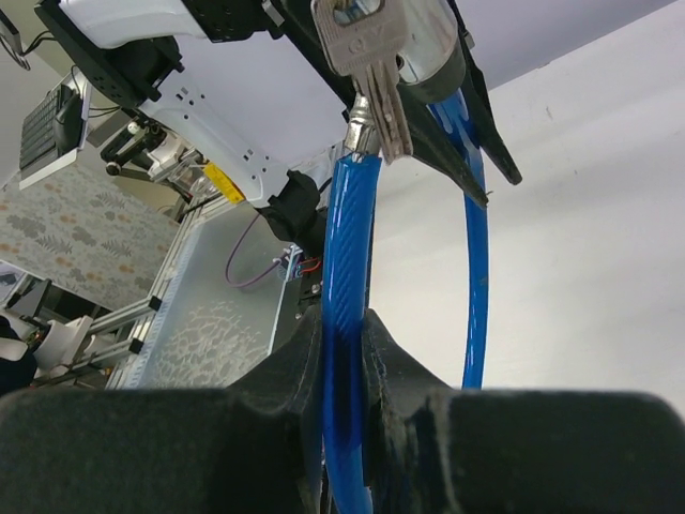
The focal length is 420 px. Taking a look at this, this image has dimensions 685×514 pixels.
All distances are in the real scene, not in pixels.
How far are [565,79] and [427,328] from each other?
432 millimetres

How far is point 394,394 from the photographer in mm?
70

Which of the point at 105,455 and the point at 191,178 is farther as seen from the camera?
the point at 191,178

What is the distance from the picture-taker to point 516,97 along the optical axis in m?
0.65

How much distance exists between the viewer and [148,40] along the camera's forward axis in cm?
44.8

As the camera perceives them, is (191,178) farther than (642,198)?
Yes

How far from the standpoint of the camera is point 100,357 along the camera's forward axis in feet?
2.92

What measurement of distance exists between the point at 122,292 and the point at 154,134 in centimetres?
105.3

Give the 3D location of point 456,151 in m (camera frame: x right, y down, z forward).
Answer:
(0.048, -0.048, 0.183)

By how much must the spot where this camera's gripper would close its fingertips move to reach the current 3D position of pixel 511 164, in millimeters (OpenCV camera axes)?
(72, -61, 32)

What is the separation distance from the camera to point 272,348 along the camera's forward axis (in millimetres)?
631

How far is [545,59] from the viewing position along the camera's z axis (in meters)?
0.72

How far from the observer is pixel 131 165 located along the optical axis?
5.155 feet

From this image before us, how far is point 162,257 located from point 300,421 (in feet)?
8.40

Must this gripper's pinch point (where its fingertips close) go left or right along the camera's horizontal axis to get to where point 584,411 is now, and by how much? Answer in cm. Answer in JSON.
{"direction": "right", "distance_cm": 2.0}

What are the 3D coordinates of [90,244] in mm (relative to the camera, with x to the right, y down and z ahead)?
(-1304, -88, 2117)

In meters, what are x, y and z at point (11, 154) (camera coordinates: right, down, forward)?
(-1.631, -0.521, 2.015)

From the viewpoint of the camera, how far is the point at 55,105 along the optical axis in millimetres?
781

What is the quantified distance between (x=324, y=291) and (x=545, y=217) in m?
0.45

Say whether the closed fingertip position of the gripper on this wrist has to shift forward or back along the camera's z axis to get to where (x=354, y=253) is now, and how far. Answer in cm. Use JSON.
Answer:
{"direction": "back", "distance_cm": 3.3}

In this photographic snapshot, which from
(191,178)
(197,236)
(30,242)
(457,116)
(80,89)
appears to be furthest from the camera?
(30,242)

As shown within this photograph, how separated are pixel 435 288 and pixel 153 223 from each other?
7.541 feet

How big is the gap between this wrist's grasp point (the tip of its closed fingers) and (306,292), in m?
0.51

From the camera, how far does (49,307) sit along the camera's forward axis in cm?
200.8

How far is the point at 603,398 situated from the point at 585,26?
0.84m

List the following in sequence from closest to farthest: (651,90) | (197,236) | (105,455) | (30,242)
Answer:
(105,455)
(651,90)
(197,236)
(30,242)

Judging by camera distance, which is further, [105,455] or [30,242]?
[30,242]
